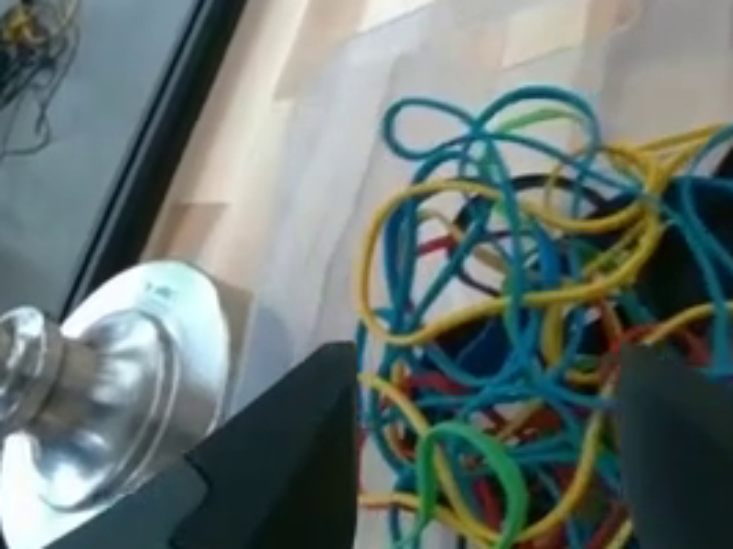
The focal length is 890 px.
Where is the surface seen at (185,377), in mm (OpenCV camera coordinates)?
(-64, 36, 324)

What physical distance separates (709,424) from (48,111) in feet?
9.179

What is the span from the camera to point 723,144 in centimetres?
22.6

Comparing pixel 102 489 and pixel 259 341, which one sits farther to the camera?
pixel 259 341

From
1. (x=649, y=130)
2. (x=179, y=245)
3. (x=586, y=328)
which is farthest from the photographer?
(x=179, y=245)

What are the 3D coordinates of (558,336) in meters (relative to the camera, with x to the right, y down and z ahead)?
(0.046, 0.015, 0.211)

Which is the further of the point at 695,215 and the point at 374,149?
the point at 374,149

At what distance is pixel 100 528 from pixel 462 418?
0.157 m

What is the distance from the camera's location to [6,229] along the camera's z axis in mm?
2496

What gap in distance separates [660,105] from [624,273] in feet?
0.347

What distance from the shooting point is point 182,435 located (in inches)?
12.43

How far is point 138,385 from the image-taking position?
324mm

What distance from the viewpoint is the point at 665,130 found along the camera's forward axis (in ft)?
0.912

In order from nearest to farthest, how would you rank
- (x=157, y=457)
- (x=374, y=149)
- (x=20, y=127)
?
(x=157, y=457) → (x=374, y=149) → (x=20, y=127)

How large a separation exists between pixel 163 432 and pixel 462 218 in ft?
0.479

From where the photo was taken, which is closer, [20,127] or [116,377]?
[116,377]

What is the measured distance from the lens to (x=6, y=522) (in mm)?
344

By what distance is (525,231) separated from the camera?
21.7cm

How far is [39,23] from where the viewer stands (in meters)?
2.935

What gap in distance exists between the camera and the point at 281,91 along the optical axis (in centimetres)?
42.4

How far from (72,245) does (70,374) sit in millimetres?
2020

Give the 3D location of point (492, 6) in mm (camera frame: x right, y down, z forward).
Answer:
(52, -109, 355)
